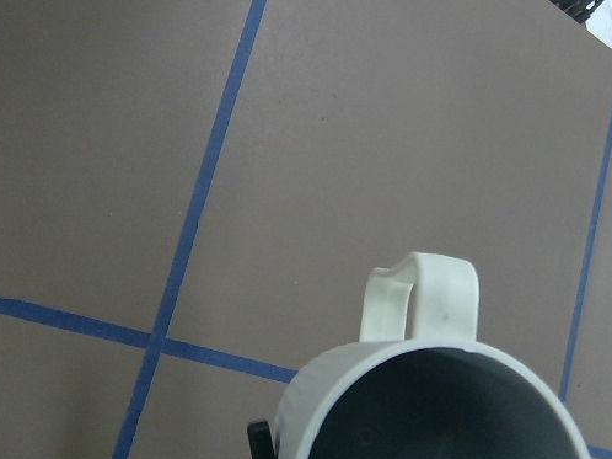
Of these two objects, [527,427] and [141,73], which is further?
[141,73]

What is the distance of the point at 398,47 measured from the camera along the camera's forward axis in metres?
0.461

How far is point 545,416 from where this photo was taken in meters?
0.179

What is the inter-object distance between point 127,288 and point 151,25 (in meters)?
0.168

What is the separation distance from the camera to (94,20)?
13.44 inches

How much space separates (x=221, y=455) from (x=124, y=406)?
2.96 inches

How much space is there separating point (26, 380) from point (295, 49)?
280mm

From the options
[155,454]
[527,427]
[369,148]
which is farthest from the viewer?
[369,148]

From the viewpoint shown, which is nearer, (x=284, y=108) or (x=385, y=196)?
(x=284, y=108)

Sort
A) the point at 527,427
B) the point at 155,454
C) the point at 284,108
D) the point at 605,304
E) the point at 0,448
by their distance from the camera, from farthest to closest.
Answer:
the point at 605,304, the point at 284,108, the point at 155,454, the point at 0,448, the point at 527,427

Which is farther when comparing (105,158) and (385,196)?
(385,196)

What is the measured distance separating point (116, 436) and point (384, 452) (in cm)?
19.2

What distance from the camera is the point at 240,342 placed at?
38.5cm

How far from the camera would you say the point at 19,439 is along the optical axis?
315 mm

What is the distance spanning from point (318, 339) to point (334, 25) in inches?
9.21

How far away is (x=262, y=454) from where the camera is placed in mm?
168

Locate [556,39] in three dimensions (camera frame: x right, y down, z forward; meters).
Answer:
(0.241, -0.183, 0.560)

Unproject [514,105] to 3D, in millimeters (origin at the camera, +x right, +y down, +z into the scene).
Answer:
(189, -113, 527)

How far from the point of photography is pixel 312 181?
417 millimetres

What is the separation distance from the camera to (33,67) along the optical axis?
0.324m

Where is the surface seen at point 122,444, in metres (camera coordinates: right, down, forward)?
(-0.111, 0.130, 0.344)

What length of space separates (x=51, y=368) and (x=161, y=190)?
12.4 cm

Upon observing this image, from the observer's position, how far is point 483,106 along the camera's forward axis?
1.665 ft
